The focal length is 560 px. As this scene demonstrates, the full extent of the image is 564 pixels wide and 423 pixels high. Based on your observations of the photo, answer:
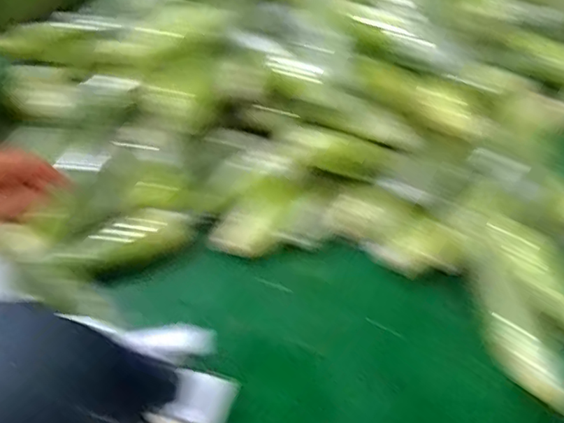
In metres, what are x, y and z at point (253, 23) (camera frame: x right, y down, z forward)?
(-0.049, -0.322, 0.955)

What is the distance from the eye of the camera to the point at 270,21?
3.152 ft

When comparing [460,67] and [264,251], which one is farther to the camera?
[460,67]

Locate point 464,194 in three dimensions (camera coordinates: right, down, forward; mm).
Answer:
(282, -27, 881)

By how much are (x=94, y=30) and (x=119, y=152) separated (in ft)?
1.354

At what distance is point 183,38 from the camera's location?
89.0 centimetres

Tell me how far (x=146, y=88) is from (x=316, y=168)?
0.308m

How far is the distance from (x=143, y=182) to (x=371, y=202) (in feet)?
1.205

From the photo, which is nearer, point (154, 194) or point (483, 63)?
point (154, 194)

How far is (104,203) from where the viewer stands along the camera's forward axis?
2.810 ft

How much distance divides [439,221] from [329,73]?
291 millimetres

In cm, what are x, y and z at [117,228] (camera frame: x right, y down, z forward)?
(-25.7, 2.7, 86.4)

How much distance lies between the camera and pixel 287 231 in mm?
919

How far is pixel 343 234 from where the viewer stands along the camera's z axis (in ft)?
3.027

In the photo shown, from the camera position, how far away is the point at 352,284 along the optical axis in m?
0.916

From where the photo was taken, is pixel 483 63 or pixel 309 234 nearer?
pixel 309 234

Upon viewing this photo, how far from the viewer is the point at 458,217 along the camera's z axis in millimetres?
882

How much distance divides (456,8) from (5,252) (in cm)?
85.0

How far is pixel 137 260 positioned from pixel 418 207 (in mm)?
452

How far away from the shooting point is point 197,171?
900 millimetres

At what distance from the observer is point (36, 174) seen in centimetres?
46.6
